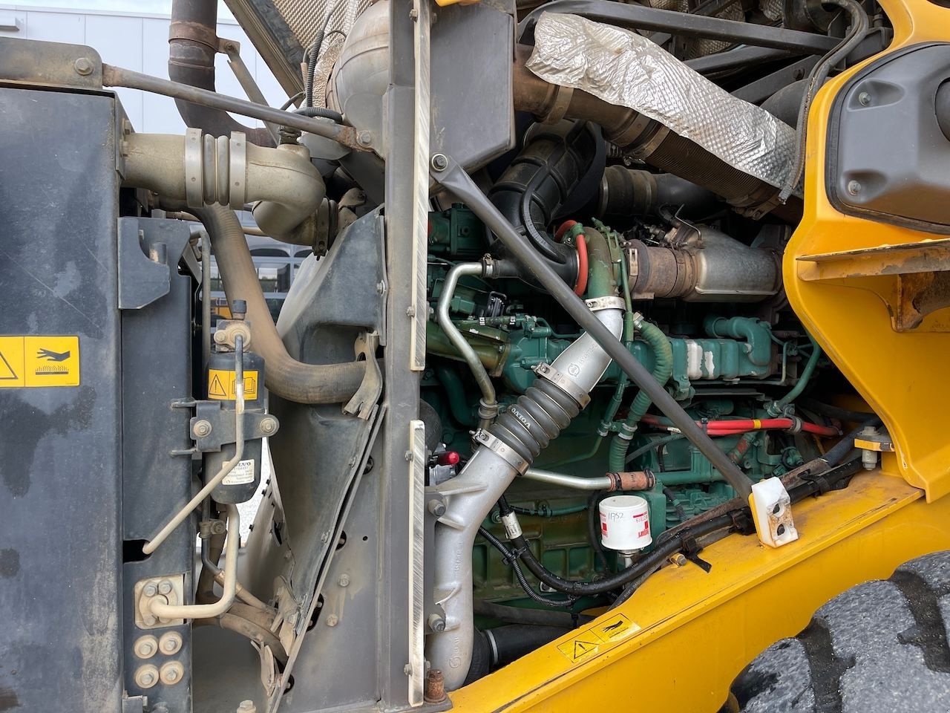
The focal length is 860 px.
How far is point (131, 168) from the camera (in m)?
1.314
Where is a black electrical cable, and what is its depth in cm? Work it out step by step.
Pixel: (620, 576)
Opposite edges: (529, 570), (730, 525)
Span in pixels = √((730 − 529)² + (570 − 525)²) = 206 px
True span ≈ 41.8 cm
Depth = focal length × true span ÷ span in pixels = 860 × 41.8 ÷ 206 = 174.5 cm
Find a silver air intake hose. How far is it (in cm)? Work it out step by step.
Pixel: (498, 476)
Opposite edges: (427, 656), (594, 299)
Span in pixels = √((594 − 427)² + (656 − 299)²) = 394 px
True span ≈ 72.8 cm
Depth = focal length × true span ÷ span in pixels = 860 × 72.8 ÷ 394 = 158.9 cm
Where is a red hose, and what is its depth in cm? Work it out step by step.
Pixel: (753, 426)
Opposite edges: (643, 420), (839, 431)
Span in pixels = √((839 − 643)² + (431 − 420)²) = 196 px
True span ≈ 44.0 cm
Depth = focal length × true span ÷ span in pixels = 860 × 44.0 ÷ 196 = 193.1 cm
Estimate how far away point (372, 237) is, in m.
1.440
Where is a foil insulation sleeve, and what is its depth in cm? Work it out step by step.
Pixel: (661, 92)
Opposite edges: (536, 27), (793, 159)
Span in pixels = √((793 − 536)² + (159 − 27)²) = 289 px
True span ≈ 52.9 cm
Depth = focal length × true span ÷ span in pixels = 860 × 52.9 ÷ 289 = 157.4 cm
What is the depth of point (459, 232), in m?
1.836
